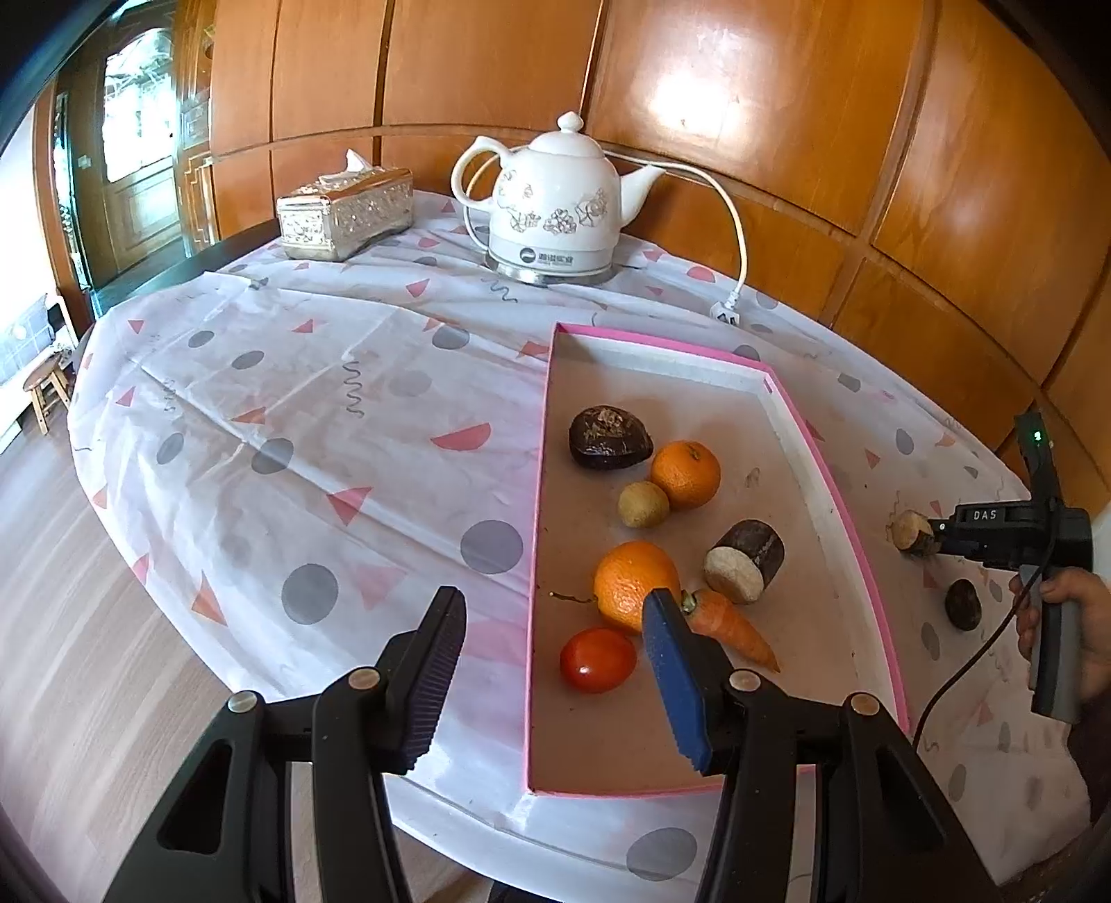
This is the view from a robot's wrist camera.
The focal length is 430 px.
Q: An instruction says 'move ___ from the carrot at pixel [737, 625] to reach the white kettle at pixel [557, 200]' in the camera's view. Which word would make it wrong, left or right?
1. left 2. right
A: 2.
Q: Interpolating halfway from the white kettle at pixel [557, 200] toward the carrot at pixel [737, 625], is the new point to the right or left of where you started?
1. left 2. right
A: 2.
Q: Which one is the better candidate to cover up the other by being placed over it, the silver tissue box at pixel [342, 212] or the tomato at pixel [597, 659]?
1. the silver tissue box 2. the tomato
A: 1.
